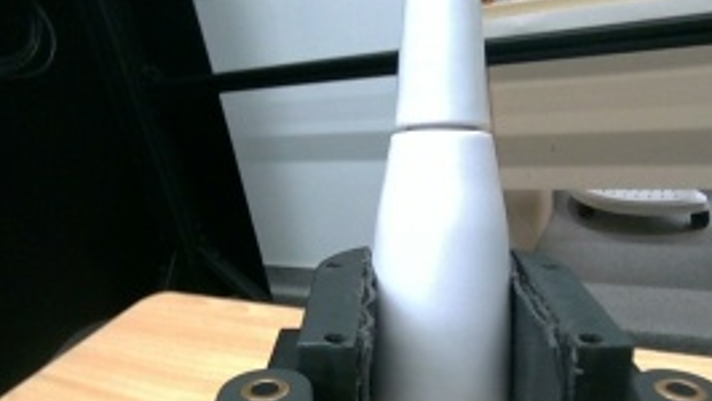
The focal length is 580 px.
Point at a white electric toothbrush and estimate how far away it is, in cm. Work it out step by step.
Location: (440, 247)
Endpoints: (373, 261), (507, 262)
Size in the image = √((507 − 373)² + (262 − 261)²) = 134 px
True size ≈ 2.3 cm
Distance from the camera = focal length × true size / size in the image = 580 × 2.3 / 134 = 10.0 cm
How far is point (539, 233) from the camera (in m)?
1.699
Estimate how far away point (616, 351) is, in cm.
7.4
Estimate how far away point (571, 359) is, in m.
0.075
